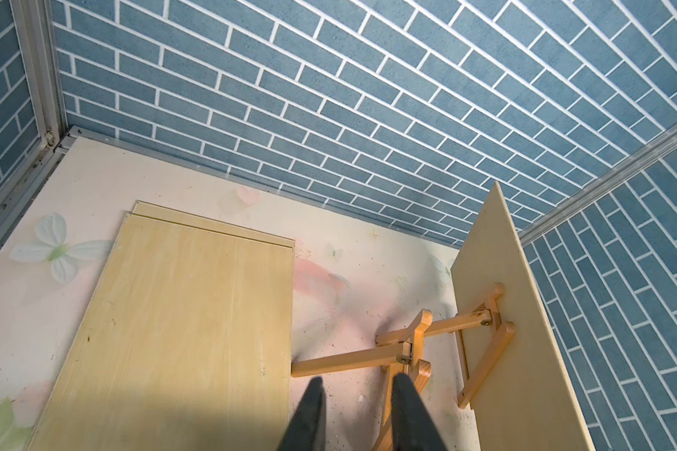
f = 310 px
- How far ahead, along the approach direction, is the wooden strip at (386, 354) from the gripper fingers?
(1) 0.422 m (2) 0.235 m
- (2) 0.235 m
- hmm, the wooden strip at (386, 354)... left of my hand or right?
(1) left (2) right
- (2) right
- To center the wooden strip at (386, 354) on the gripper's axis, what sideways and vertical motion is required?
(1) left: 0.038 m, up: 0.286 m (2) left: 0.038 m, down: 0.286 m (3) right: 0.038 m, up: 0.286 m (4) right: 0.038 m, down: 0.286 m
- (4) right: 0.038 m, down: 0.286 m
